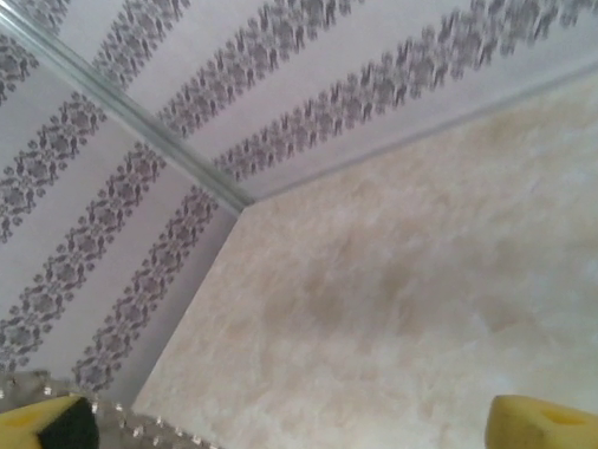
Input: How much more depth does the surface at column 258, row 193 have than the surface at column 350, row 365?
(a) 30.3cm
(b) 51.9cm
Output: (b)
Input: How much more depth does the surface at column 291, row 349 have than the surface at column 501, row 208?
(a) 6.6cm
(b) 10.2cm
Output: (b)
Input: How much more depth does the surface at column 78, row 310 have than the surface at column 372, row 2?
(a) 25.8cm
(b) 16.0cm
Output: (a)
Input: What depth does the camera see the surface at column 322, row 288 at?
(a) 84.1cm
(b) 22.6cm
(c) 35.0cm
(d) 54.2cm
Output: (d)
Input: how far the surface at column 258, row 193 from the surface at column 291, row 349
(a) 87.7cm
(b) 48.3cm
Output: (b)
